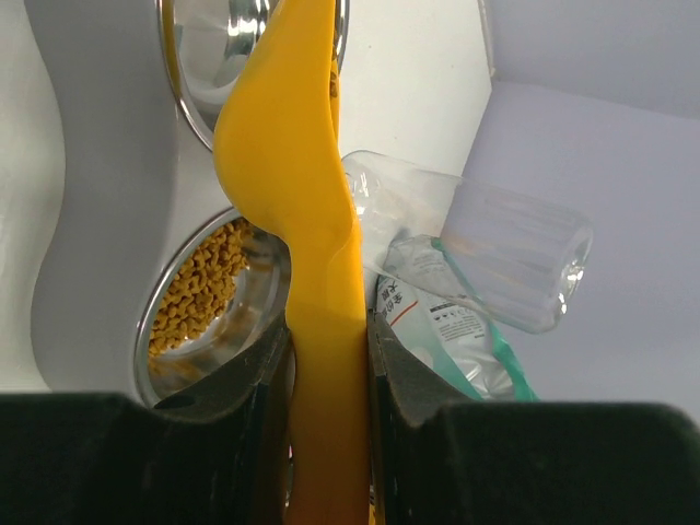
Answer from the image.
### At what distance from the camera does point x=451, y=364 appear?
Approx. 53 cm.

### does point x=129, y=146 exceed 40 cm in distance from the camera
No.

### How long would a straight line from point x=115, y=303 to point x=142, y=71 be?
Approx. 10 cm.

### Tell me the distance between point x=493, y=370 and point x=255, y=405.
Approx. 51 cm.

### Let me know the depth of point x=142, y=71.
Approx. 16 cm.

